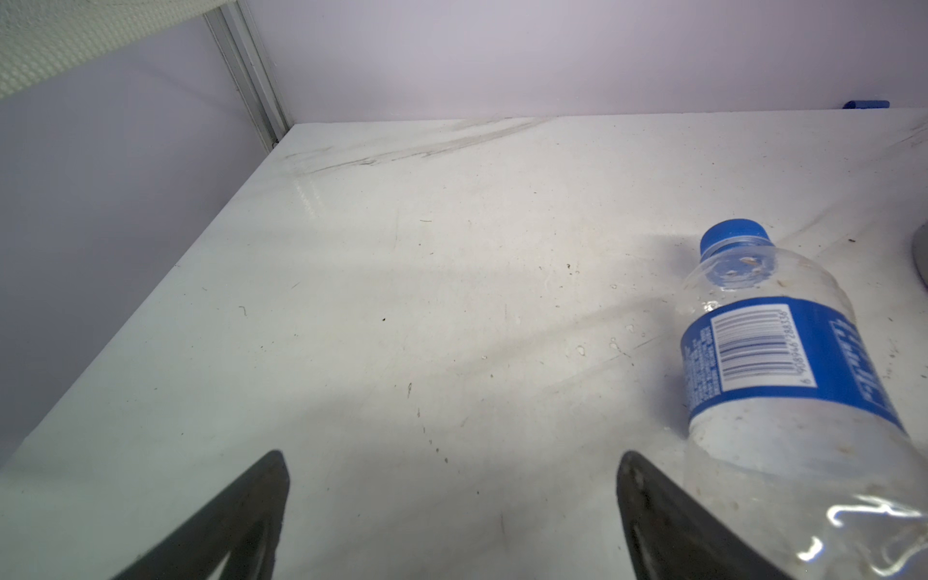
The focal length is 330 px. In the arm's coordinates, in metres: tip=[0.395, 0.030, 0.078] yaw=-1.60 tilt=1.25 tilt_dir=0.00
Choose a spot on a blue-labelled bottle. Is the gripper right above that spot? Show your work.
Blue-labelled bottle: pixel (807, 468)
Spot straight below the gripper: (465, 523)
Error right in the picture ~ 0.104 m
Error up in the picture ~ 0.000 m
Picture right, in the arm's axes = (cos(yaw), sin(yaw)) = (cos(-1.60), sin(-1.60)) = (-0.029, -1.000)
Picture up, in the arm's axes = (-sin(yaw), cos(yaw)) = (1.000, -0.029)
Move = error right * picture right + error up * picture up = 0.104 * (-0.029, -1.000) + 0.000 * (1.000, -0.029) = (-0.003, -0.104) m
Goal = tip + move = (0.395, 0.030) + (-0.003, -0.104) = (0.392, -0.074) m
Length of the move = sqrt((-0.003)**2 + (-0.104)**2) = 0.104 m
Lined up (within 0.02 m)? 0.104 >= 0.02, so no
